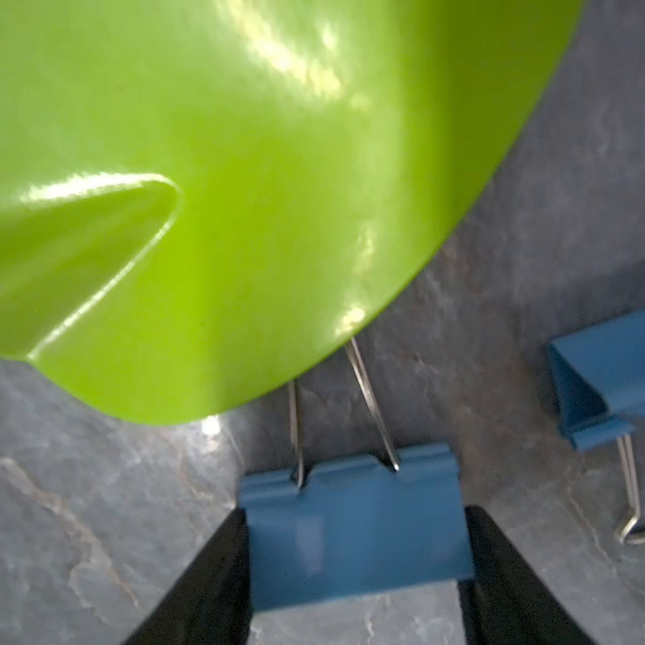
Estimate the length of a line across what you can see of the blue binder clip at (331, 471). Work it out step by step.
Real size ≈ 5.0 cm
Endpoints: (241, 485), (451, 453)
Size in the image = √((451 − 241)² + (485 − 453)²) = 212 px
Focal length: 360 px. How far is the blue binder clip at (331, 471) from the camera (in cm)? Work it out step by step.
Distance from the camera = focal length × real size ÷ size in the image = 360 × 5.0 ÷ 212 = 8.5 cm
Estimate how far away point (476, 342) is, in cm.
8.0
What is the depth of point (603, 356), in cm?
7.3
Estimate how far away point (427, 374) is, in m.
0.082
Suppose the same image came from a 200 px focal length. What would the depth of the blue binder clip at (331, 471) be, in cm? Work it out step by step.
Distance from the camera = focal length × real size ÷ size in the image = 200 × 5.0 ÷ 212 = 4.7 cm
